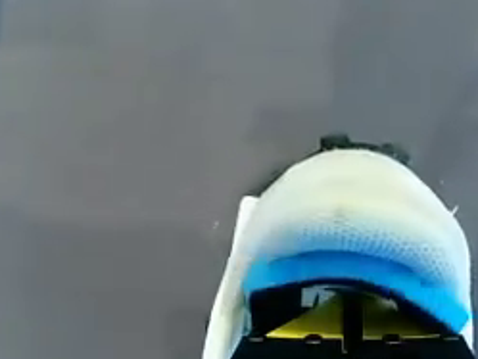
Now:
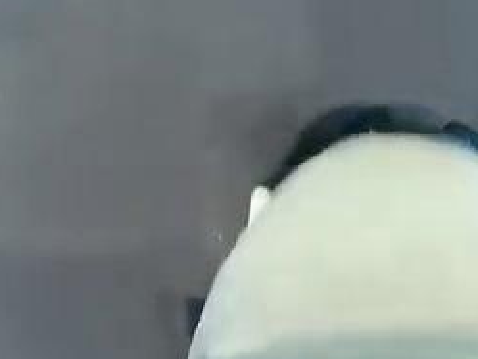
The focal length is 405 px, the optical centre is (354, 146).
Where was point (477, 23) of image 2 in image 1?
[445, 74]
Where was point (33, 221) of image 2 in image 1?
[56, 207]
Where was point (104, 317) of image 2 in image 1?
[112, 295]
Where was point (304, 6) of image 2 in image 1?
[305, 51]
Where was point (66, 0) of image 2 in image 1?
[102, 21]
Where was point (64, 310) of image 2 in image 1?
[75, 287]
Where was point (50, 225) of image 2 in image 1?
[72, 212]
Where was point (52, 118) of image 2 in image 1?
[83, 120]
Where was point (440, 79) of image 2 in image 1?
[411, 118]
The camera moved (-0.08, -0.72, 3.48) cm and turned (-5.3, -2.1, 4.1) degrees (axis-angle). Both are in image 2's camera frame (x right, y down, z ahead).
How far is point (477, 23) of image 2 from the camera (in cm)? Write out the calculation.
Same point in image 1: (445, 74)
Lens distortion: too large to triangulate
Estimated depth: about 14.9 cm
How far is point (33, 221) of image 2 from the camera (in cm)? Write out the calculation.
Same point in image 1: (56, 207)
Lens distortion: too large to triangulate
Estimated depth: about 13.3 cm
